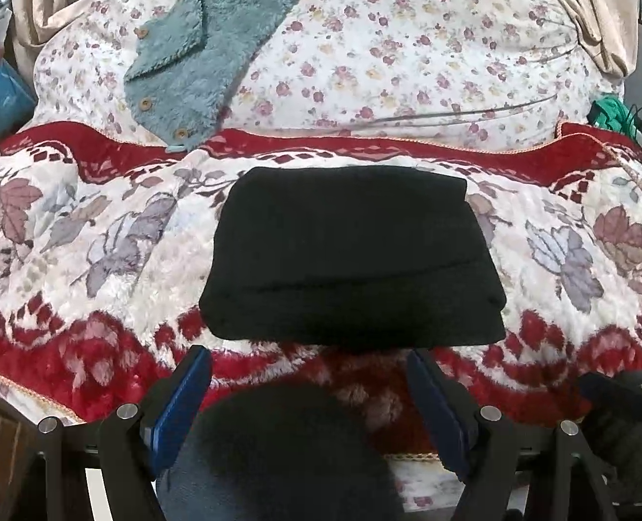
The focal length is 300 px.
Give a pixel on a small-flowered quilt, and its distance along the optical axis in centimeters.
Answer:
[411,54], 47.2 centimeters

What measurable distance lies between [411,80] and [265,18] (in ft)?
0.988

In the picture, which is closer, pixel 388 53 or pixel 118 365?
pixel 118 365

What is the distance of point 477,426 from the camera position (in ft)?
0.211

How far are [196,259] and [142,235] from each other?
0.224ft

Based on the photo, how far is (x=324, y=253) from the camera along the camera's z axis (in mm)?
202

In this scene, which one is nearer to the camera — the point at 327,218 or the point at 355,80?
the point at 327,218

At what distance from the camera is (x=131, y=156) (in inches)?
19.20

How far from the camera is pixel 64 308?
0.222m

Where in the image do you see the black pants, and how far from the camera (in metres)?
(354,256), 0.201 metres

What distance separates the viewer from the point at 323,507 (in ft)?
0.360

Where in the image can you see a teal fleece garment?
(194, 54)

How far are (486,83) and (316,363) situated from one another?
620 millimetres

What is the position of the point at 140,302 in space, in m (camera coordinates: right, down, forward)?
(-0.155, 0.035, 0.226)

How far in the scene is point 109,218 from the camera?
1.042 feet

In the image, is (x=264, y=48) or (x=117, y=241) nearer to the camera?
(x=117, y=241)

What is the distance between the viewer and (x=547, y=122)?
1.574 ft

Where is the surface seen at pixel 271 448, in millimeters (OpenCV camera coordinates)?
(-25, 95, 131)

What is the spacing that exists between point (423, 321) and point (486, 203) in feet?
0.765

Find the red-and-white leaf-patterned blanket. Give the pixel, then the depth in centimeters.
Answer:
(67,251), 27.9 centimeters

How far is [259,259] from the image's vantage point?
0.201m
